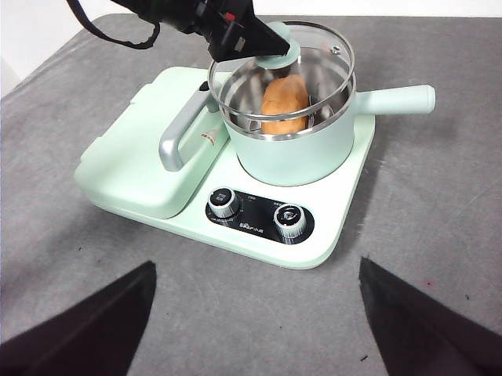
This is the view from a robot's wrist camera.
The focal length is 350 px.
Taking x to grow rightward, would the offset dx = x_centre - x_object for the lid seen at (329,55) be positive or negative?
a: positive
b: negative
b
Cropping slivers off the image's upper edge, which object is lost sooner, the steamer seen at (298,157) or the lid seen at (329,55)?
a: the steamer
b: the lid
b
